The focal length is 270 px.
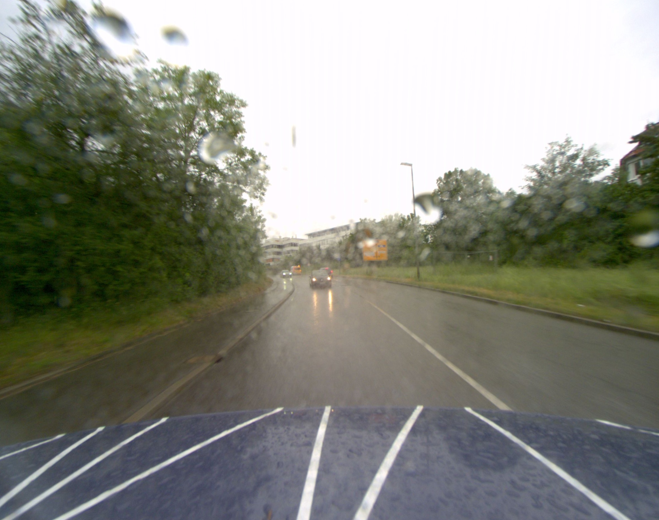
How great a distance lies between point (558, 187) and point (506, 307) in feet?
83.0

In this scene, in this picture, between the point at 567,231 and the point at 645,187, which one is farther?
the point at 567,231

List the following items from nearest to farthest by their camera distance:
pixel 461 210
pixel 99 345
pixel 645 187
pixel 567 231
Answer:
pixel 99 345, pixel 645 187, pixel 567 231, pixel 461 210

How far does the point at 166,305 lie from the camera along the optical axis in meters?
8.19

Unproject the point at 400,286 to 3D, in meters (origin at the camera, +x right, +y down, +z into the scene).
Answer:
(4.83, 1.85, 18.46)

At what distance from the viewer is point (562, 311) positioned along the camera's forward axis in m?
6.92

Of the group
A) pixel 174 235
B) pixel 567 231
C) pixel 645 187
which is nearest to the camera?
pixel 174 235

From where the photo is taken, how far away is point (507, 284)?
11068 mm

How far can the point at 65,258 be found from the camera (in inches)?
311

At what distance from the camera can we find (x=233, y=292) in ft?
49.3

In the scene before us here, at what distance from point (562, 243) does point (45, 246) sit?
3002 cm

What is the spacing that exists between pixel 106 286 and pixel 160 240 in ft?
6.41

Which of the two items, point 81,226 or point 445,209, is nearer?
point 81,226

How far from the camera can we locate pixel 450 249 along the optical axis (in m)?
39.5

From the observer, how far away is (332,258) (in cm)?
7512

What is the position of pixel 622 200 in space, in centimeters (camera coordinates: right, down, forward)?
(2088, -420, 1956)

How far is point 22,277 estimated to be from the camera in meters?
7.76

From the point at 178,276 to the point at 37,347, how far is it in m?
4.40

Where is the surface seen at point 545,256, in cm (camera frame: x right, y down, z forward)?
(1719, -27, 2166)

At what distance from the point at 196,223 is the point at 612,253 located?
968 inches

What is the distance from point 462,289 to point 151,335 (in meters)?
12.3

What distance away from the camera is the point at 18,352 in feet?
17.6
